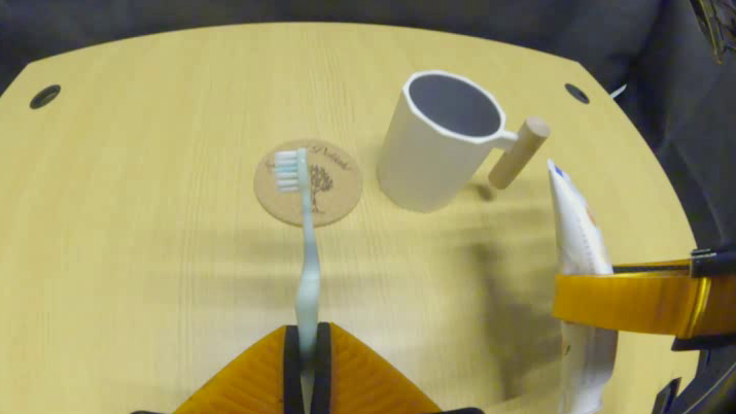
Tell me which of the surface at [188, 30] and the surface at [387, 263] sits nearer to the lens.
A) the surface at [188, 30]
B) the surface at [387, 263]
B
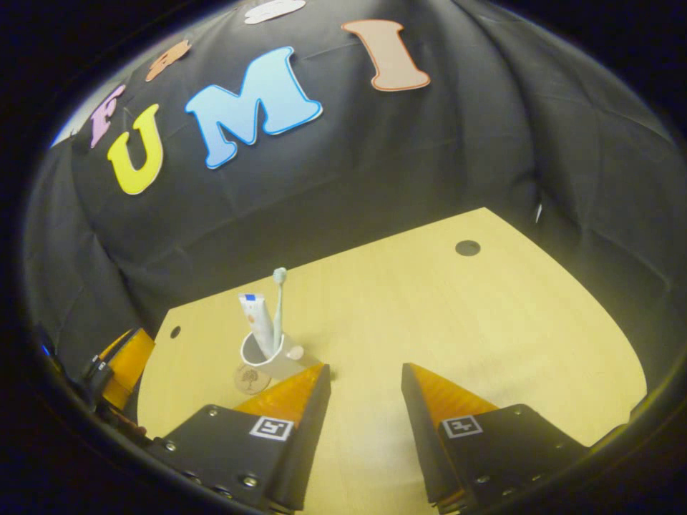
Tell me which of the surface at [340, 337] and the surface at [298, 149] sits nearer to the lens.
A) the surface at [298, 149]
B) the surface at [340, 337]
B
